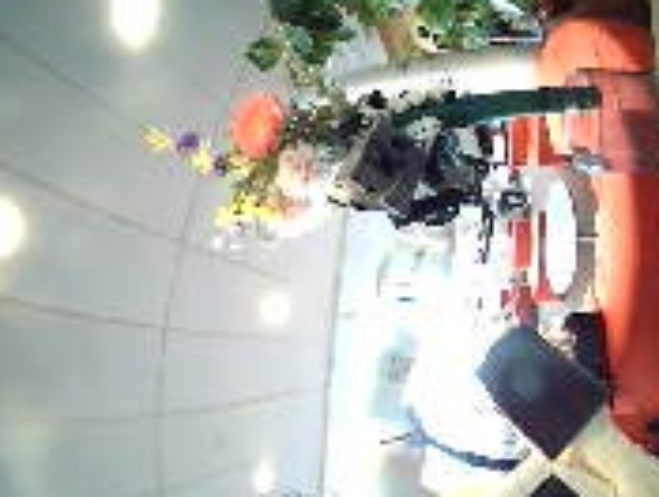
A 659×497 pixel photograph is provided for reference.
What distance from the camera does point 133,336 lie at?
58.97 inches

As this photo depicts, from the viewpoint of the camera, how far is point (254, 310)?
2.387m

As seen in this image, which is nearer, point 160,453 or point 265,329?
point 160,453

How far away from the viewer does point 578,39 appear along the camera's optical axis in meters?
0.965

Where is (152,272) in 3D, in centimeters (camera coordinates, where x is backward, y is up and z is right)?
(-166.1, -14.3, -112.2)

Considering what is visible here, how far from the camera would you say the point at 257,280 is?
246.0 centimetres

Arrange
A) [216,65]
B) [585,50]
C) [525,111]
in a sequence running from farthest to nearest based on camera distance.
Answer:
[216,65], [585,50], [525,111]

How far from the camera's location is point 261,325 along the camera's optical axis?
7.986ft

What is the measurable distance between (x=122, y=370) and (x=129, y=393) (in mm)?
147

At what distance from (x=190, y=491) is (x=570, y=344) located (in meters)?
2.479

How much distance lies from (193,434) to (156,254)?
4.141ft

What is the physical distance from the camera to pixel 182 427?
5.362 ft

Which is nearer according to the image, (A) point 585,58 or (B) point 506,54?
(A) point 585,58

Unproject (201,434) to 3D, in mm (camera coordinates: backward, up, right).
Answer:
(-1738, -1315, -966)

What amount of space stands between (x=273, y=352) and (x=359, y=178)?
2.555m

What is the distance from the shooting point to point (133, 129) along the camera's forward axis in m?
1.554

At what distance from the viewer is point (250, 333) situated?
2.315m

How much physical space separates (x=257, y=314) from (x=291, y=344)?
0.560m

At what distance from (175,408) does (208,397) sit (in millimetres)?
290

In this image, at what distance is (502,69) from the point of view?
2207 mm

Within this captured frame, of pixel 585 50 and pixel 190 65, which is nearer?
pixel 585 50

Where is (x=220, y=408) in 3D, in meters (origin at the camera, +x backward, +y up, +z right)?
(-1.930, -1.194, -0.862)

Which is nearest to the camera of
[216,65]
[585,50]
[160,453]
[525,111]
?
[525,111]
